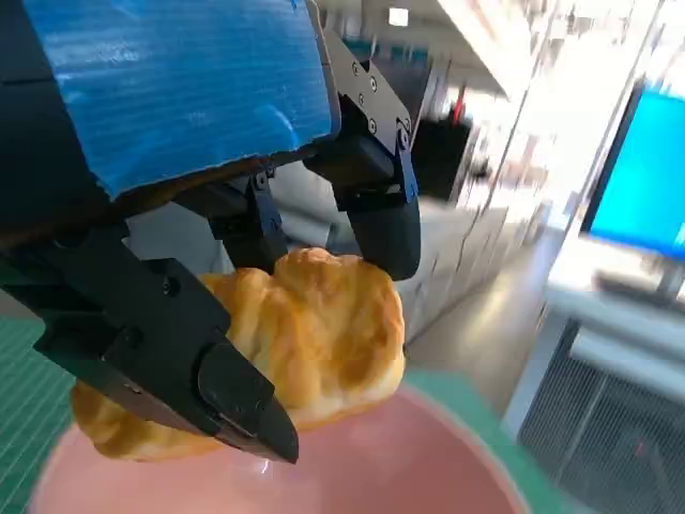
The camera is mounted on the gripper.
> From the camera, how far is the spot at (656, 170)? Give it in inches. No need to be exact. Digits only.
36
> distance from camera to the spot at (443, 166)? Give it in inches. No need to be exact. Digits only.
70
> Between the spot at (490, 432) and the spot at (670, 273), which is at greater depth?
spot at (670, 273)
> Checking: how far is the spot at (293, 174) from my camera right now? Give it in inches. No need to be exact. Digits only.
34
> Is it more than 80 inches from the camera to the spot at (645, 302)?
no
> How far away from the viewer does the spot at (623, 242) sit? Give it in inches. No need to be exact. Digits only.
37
